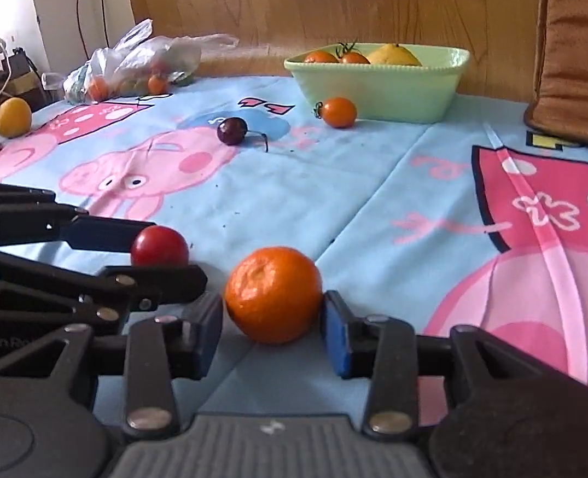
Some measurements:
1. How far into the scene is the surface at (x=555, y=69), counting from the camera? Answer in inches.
~14.3 in
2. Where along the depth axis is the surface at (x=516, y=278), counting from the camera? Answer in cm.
~16.6 cm
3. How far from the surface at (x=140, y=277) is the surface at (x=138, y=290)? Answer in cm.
~0.7 cm
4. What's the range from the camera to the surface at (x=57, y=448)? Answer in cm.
~4.6 cm
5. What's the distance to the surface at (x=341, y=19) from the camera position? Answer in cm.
~50.3 cm
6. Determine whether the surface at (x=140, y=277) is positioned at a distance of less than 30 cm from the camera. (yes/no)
yes
